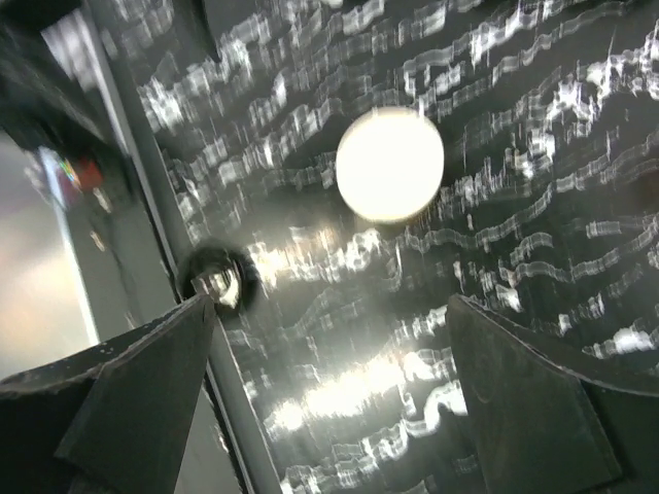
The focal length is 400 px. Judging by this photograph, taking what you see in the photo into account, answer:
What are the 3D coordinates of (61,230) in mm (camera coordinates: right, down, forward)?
(-361, -28, 530)

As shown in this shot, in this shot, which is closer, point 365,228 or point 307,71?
point 365,228

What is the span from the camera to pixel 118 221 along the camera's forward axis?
19.89 inches

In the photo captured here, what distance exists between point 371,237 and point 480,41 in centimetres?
23.4

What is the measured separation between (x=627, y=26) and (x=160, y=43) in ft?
1.766

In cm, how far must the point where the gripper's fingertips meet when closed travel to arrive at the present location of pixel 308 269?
28.5

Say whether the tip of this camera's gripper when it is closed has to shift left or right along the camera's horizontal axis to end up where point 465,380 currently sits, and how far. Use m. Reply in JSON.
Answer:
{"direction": "right", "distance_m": 0.044}

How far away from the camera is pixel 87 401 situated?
0.073m

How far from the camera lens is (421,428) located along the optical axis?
0.380m

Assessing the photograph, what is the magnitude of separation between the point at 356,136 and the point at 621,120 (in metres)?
0.252

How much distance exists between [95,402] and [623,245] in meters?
0.415

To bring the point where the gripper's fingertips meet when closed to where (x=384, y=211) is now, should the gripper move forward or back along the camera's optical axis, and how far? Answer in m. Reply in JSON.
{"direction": "forward", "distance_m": 0.175}

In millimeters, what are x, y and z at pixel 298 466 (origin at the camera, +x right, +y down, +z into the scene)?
(-36, 219, 406)

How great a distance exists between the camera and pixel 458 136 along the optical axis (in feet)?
1.343

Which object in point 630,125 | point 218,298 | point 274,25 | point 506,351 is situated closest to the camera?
point 506,351

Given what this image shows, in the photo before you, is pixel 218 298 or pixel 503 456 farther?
pixel 218 298

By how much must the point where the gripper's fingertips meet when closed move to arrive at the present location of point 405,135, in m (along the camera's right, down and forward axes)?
(0.060, -0.113, 0.177)

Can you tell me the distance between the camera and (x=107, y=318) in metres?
0.489

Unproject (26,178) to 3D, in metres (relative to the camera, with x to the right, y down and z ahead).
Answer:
(-0.432, -0.102, 0.561)

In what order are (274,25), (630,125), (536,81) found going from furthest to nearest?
(274,25) → (536,81) → (630,125)

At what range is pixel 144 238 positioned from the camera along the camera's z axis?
49.2cm

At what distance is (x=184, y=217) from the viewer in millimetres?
485

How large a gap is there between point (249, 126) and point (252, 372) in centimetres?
28.3

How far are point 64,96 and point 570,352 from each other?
1.797ft

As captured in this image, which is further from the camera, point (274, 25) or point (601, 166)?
point (274, 25)

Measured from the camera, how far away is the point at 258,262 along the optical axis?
450 millimetres

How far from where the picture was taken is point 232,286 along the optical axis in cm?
45.5
